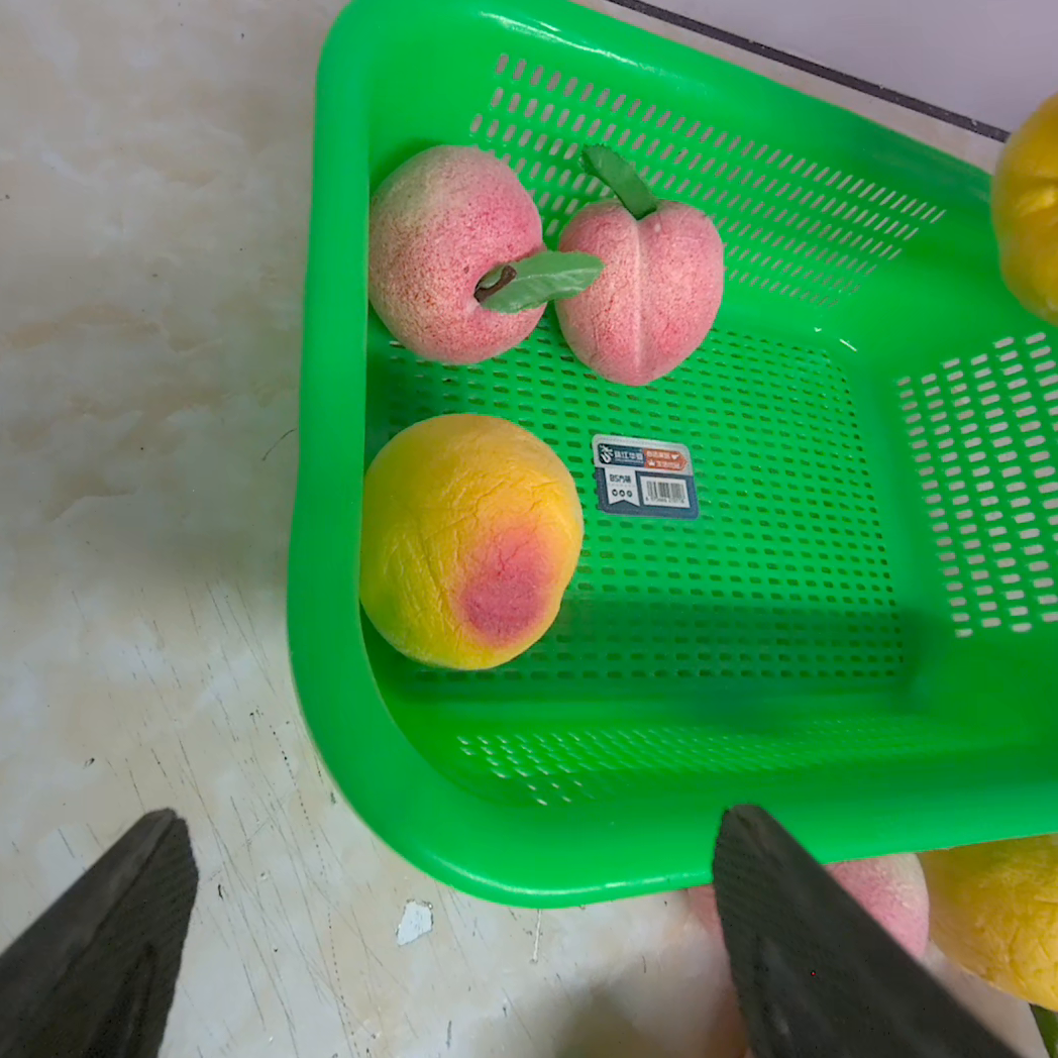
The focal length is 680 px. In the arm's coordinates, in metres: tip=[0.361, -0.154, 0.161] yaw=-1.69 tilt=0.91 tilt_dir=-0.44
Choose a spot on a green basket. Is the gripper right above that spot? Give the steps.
Green basket: at (906, 652)
Going straight down, the gripper lands at: (350, 821)
Error right in the picture: about 0.308 m
Error up in the picture: about 0.055 m
Picture right, in the arm's axes = (cos(yaw), sin(yaw)) = (cos(-1.69), sin(-1.69)) = (-0.119, -0.993)
Picture up, in the arm's axes = (-sin(yaw), cos(yaw)) = (0.993, -0.119)
Move = error right * picture right + error up * picture up = 0.308 * (-0.119, -0.993) + 0.055 * (0.993, -0.119) = (0.018, -0.312) m
New position = tip + move = (0.361, -0.154) + (0.018, -0.312) = (0.379, -0.466) m
Distance to move = sqrt(0.018^2 + (-0.312)^2) = 0.313 m
Lined up (within 0.02 m)? 0.313 >= 0.02, so no
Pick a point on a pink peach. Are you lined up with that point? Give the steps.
Pink peach: at (454, 215)
Going straight down, the gripper lands at: (350, 821)
Error right in the picture: about 0.031 m
Error up in the picture: about 0.166 m
Picture right, in the arm's axes = (cos(yaw), sin(yaw)) = (cos(-1.69), sin(-1.69)) = (-0.119, -0.993)
Picture up, in the arm's axes = (-sin(yaw), cos(yaw)) = (0.993, -0.119)
Move = error right * picture right + error up * picture up = 0.031 * (-0.119, -0.993) + 0.166 * (0.993, -0.119) = (0.161, -0.051) m
New position = tip + move = (0.361, -0.154) + (0.161, -0.051) = (0.522, -0.205) m
Distance to move = sqrt(0.161^2 + (-0.051)^2) = 0.169 m
Lined up (within 0.02 m)? 0.169 >= 0.02, so no
